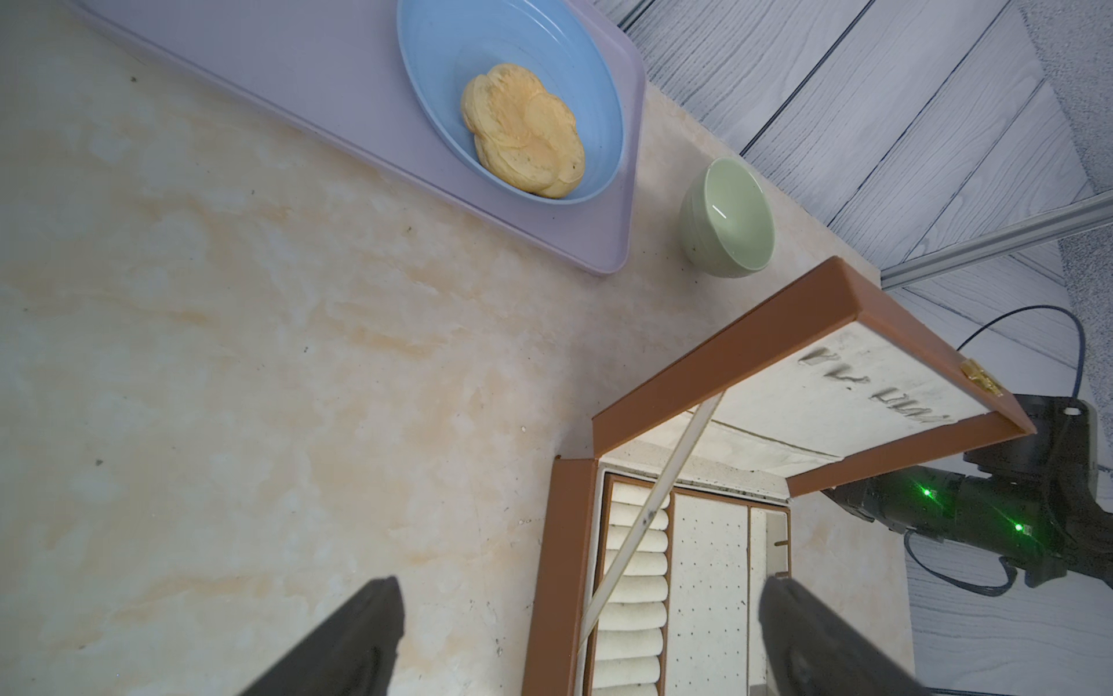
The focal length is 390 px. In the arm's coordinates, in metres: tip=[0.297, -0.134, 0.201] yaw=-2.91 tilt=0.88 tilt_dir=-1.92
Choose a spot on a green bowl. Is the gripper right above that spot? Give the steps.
Green bowl: at (739, 221)
Spot straight below the gripper: (407, 509)
Error right in the picture ≈ 0.317 m
Error up in the picture ≈ 0.267 m
Picture right, in the arm's axes = (cos(yaw), sin(yaw)) = (cos(-2.91), sin(-2.91)) = (-0.973, -0.230)
Picture up, in the arm's axes = (-sin(yaw), cos(yaw)) = (0.230, -0.973)
Move = error right × picture right + error up × picture up = 0.317 × (-0.973, -0.230) + 0.267 × (0.230, -0.973) = (-0.247, -0.333) m
Target = tip + move = (0.297, -0.134) + (-0.247, -0.333) = (0.050, -0.467) m
Distance to move = √((-0.247)² + (-0.333)²) = 0.415 m
Lined up (within 0.02 m)? 0.415 ≥ 0.02, so no
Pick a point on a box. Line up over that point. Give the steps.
Box: at (840, 395)
Spot straight below the gripper: (407, 509)
Error right in the picture ≈ 0.191 m
Error up in the picture ≈ 0.060 m
Picture right, in the arm's axes = (cos(yaw), sin(yaw)) = (cos(-2.91), sin(-2.91)) = (-0.973, -0.230)
Picture up, in the arm's axes = (-sin(yaw), cos(yaw)) = (0.230, -0.973)
Move = error right × picture right + error up × picture up = 0.191 × (-0.973, -0.230) + 0.060 × (0.230, -0.973) = (-0.172, -0.102) m
Target = tip + move = (0.297, -0.134) + (-0.172, -0.102) = (0.125, -0.236) m
Distance to move = √((-0.172)² + (-0.102)²) = 0.200 m
Lined up already (within 0.02 m)? 0.200 ≥ 0.02, so no
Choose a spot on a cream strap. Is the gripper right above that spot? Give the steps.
Cream strap: at (705, 412)
Spot straight below the gripper: (407, 509)
Error right in the picture ≈ 0.105 m
Error up in the picture ≈ 0.048 m
Picture right, in the arm's axes = (cos(yaw), sin(yaw)) = (cos(-2.91), sin(-2.91)) = (-0.973, -0.230)
Picture up, in the arm's axes = (-sin(yaw), cos(yaw)) = (0.230, -0.973)
Move = error right × picture right + error up × picture up = 0.105 × (-0.973, -0.230) + 0.048 × (0.230, -0.973) = (-0.091, -0.071) m
Target = tip + move = (0.297, -0.134) + (-0.091, -0.071) = (0.206, -0.205) m
Distance to move = √((-0.091)² + (-0.071)²) = 0.115 m
Lined up (within 0.02 m)? 0.115 ≥ 0.02, so no
